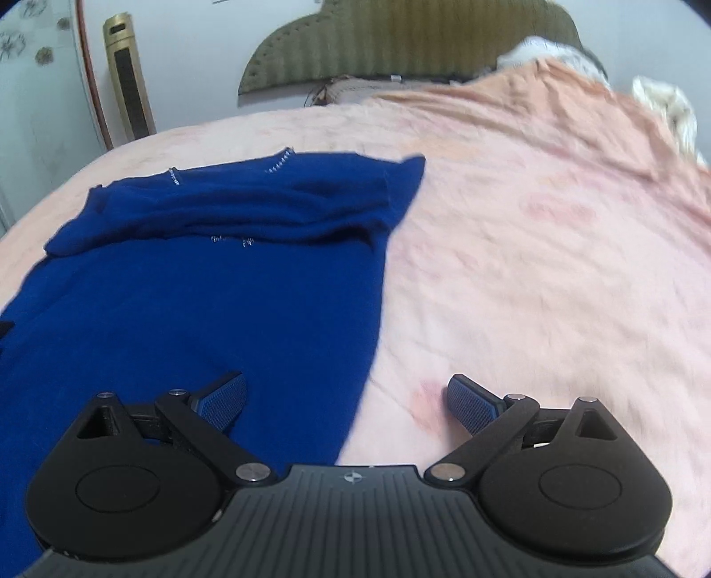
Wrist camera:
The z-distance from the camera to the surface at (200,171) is 399 millimetres.
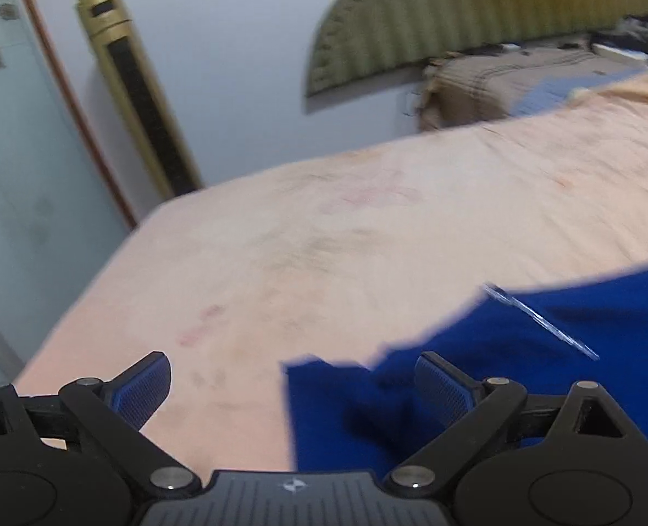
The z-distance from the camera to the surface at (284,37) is 1125 millimetres.
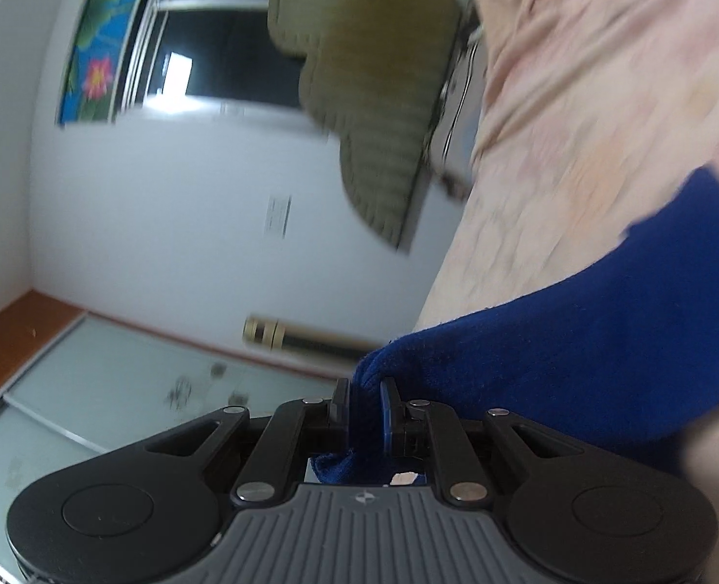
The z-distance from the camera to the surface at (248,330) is 1467 millimetres.
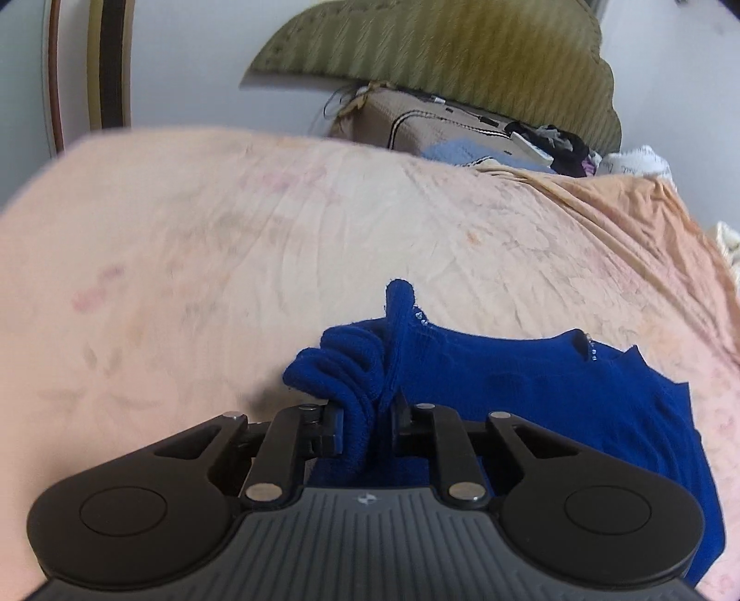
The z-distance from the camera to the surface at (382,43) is 927 millimetres.
